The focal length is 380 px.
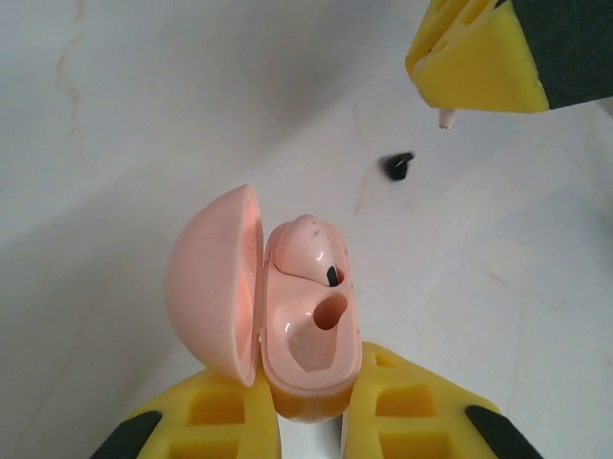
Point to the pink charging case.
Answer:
(306, 359)

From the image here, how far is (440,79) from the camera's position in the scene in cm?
12.3

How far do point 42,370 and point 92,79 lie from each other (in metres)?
0.13

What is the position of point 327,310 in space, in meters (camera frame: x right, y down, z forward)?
(0.004, 0.018, 0.083)

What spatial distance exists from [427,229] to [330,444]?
138 mm

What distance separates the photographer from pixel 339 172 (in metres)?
0.22

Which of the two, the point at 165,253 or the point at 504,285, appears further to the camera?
the point at 504,285

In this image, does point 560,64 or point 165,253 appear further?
point 165,253

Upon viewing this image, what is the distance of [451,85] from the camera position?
0.400 ft

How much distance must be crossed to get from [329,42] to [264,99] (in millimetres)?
96

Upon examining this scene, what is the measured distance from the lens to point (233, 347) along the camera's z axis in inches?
2.45

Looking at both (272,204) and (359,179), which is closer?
(272,204)

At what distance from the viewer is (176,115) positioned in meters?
0.19

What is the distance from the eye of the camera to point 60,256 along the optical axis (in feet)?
0.45

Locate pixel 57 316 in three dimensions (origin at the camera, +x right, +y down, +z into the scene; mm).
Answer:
(-86, 31, 129)

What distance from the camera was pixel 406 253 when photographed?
218mm

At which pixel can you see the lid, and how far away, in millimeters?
[211,287], 65 millimeters

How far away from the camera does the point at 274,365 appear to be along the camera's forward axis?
0.230 ft

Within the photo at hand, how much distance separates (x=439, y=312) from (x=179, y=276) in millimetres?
176
